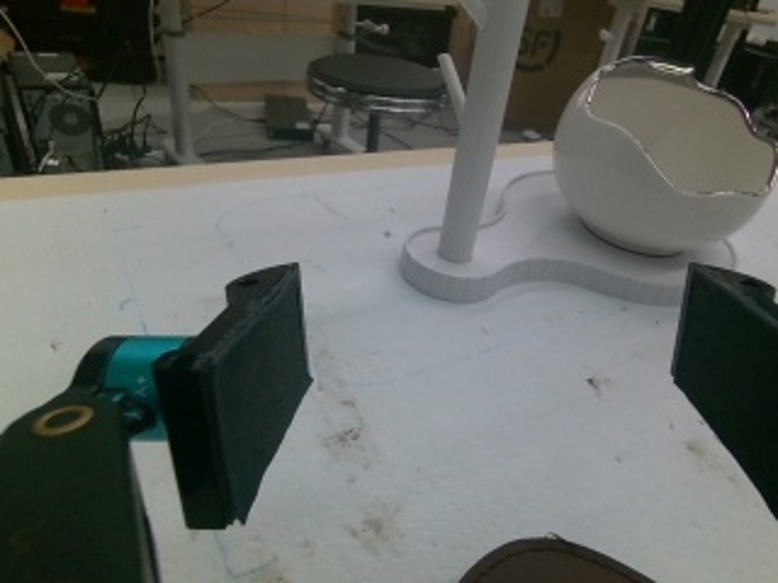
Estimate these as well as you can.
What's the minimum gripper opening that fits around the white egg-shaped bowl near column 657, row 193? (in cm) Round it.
12 centimeters.

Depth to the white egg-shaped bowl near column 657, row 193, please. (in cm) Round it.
29 centimeters.

